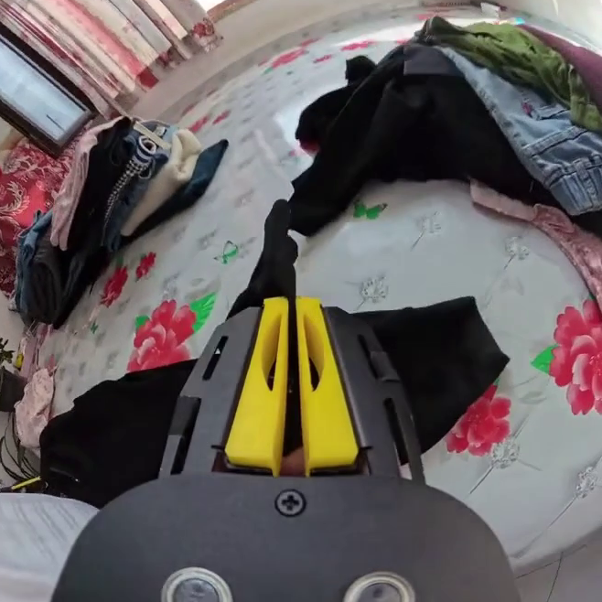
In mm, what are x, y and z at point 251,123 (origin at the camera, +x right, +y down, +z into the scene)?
(-235, -890, 1094)

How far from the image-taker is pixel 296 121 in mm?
921

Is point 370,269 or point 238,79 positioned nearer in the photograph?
point 370,269

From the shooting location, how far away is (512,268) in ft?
1.388

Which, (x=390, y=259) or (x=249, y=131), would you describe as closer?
(x=390, y=259)

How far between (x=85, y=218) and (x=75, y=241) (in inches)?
6.85

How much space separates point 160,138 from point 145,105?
1.938m

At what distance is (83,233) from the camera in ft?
2.892

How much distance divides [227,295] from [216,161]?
0.716 m

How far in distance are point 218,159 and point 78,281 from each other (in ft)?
3.517

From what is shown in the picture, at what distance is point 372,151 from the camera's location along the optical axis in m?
0.543

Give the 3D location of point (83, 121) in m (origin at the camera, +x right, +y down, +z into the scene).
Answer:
(-2.262, -1.940, 1.701)

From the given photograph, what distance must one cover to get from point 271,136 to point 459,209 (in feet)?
2.627

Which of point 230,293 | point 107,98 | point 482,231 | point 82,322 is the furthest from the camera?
point 107,98

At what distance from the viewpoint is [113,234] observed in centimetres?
99.9

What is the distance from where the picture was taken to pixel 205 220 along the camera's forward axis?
875 mm

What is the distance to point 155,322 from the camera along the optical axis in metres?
0.759

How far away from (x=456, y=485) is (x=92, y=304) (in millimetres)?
1564

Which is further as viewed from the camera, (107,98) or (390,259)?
(107,98)

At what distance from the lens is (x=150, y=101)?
1861 mm

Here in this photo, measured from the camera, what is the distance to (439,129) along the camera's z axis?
479 mm

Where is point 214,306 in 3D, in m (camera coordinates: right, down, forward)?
(-0.235, 0.014, 0.674)

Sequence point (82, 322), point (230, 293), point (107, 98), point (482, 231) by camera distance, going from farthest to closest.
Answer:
point (107, 98)
point (82, 322)
point (230, 293)
point (482, 231)
